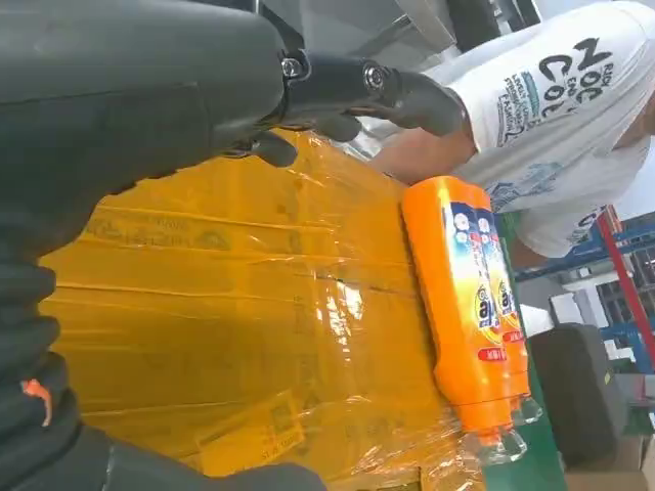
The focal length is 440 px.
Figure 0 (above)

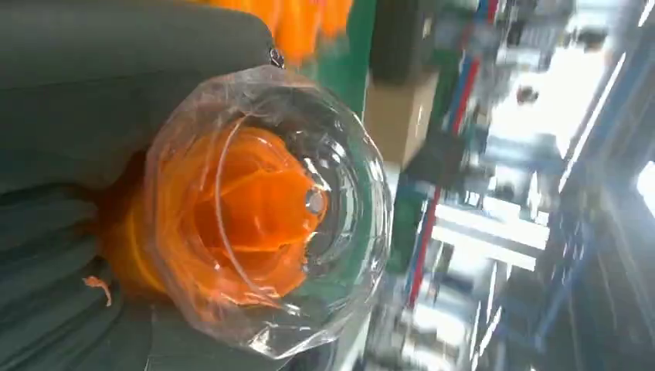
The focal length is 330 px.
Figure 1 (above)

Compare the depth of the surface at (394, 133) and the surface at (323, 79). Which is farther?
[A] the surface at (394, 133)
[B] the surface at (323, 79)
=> A
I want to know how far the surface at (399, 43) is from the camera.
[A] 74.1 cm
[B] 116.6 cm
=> A
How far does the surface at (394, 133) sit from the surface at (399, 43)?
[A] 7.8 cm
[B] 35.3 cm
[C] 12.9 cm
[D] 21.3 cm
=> D
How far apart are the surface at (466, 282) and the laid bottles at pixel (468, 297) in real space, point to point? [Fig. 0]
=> 1.5 cm
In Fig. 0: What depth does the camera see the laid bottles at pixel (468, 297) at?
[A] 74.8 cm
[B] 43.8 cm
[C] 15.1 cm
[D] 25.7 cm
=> B
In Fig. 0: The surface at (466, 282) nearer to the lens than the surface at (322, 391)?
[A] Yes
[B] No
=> B
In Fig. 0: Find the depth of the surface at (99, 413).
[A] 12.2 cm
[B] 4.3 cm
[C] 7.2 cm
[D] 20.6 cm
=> D
